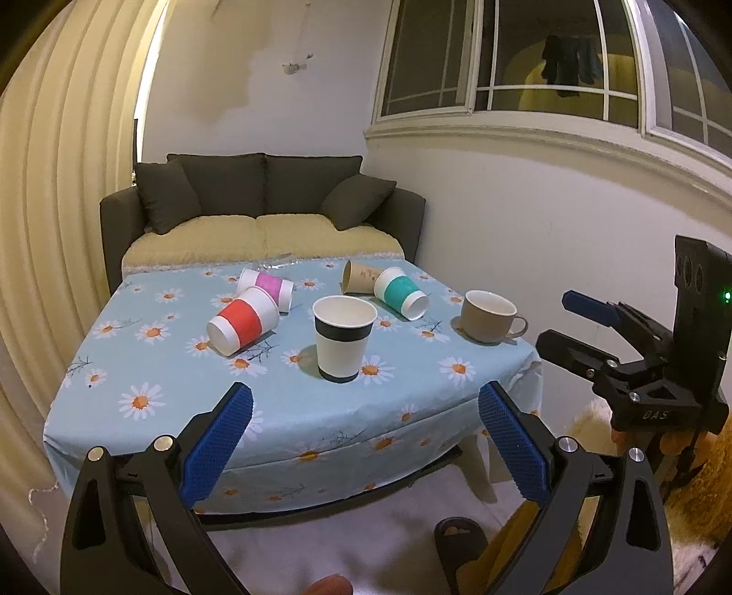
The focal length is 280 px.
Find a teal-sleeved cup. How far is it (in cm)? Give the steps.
Position in the image: (395, 288)
Edge pixels: (380, 274), (422, 316)
Span in pixels = √((422 − 380)² + (316 − 274)²) = 59 px
Actual span ≈ 11.0 cm
Distance = focal length × actual span ÷ span in pixels = 280 × 11.0 ÷ 59 = 52.2 cm
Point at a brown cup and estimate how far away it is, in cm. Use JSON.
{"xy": [489, 315], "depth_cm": 43.7}
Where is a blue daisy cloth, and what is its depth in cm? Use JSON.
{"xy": [319, 440], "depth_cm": 29.1}
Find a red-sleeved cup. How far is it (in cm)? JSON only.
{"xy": [252, 315], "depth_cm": 36.0}
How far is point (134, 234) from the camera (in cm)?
77.7
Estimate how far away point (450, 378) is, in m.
0.377
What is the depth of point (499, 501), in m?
0.563
